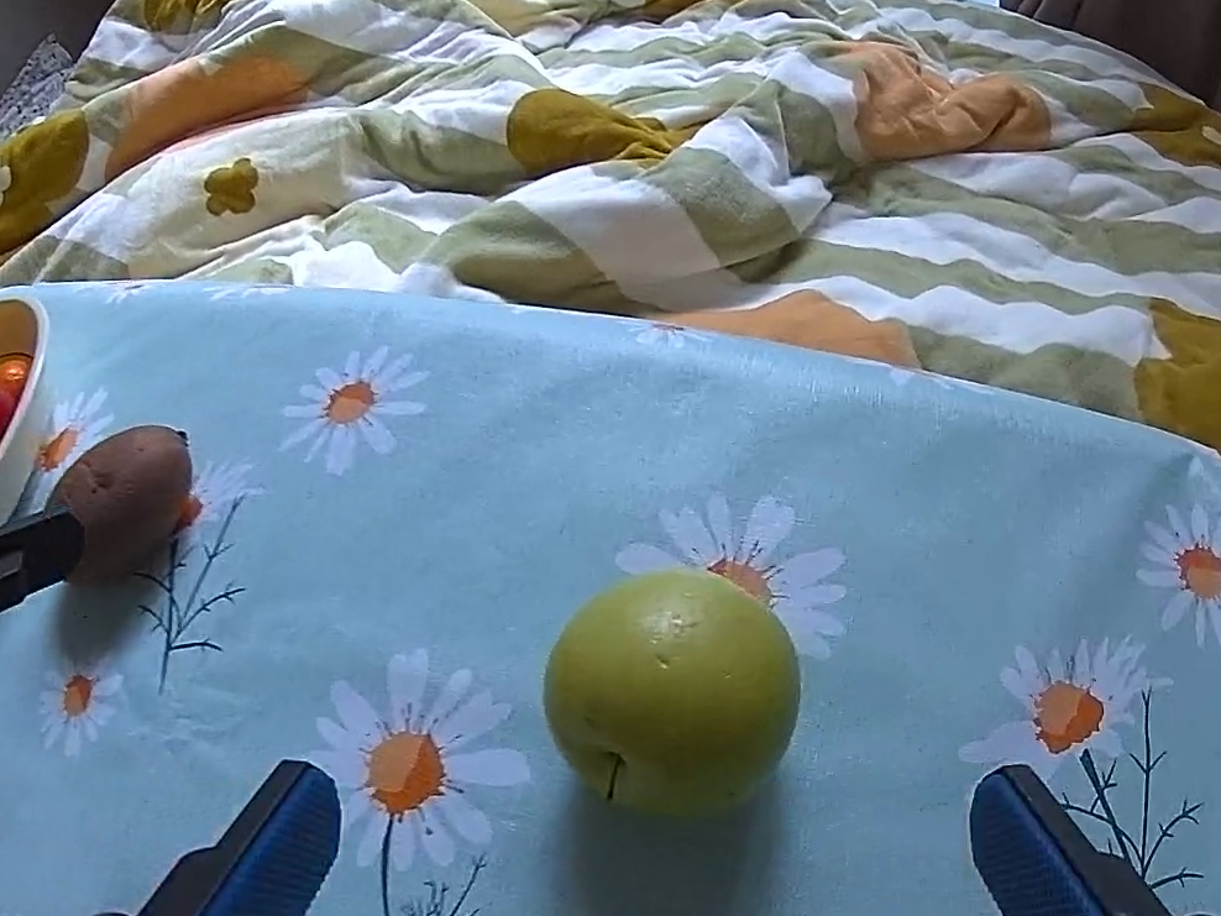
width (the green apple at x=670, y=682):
5.2 cm
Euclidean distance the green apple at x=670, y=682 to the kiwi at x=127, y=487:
18.3 cm
